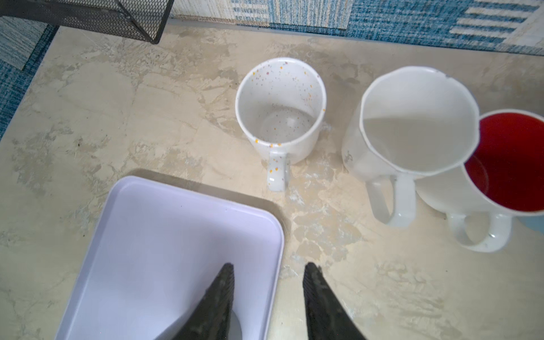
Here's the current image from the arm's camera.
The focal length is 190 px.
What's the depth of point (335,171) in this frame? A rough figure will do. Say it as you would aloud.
twenty-six centimetres
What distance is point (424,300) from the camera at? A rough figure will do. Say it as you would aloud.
twenty-one centimetres
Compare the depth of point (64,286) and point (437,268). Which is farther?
point (64,286)
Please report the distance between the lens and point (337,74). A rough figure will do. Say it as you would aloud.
twenty-nine centimetres
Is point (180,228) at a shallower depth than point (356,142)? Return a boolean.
false
